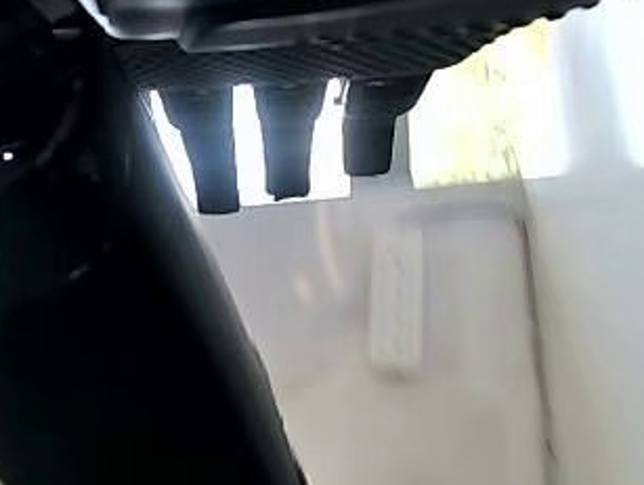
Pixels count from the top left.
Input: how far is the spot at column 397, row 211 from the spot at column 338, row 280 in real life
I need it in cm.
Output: 12.8 centimeters
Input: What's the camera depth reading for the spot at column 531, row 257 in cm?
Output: 83.3 centimeters
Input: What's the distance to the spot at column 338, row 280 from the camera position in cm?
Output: 89.0 centimeters
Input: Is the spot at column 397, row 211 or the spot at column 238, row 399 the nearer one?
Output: the spot at column 238, row 399
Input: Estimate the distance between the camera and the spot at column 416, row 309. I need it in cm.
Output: 85.8 centimeters
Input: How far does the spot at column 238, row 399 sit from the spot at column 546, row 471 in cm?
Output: 78.7 centimeters
